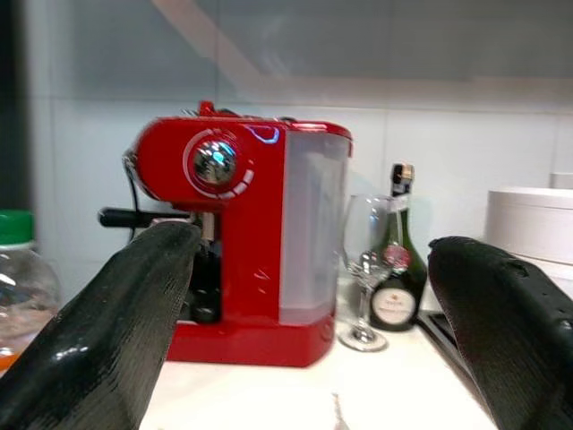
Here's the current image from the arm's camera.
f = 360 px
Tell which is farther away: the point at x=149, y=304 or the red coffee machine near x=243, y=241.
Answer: the red coffee machine near x=243, y=241
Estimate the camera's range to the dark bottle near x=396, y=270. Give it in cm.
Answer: 49.4 centimeters
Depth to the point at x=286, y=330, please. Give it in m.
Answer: 0.397 meters
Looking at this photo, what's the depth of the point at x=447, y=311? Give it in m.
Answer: 0.094 meters
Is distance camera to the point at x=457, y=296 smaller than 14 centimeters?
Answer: yep
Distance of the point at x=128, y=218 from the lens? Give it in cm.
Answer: 47.8 centimeters
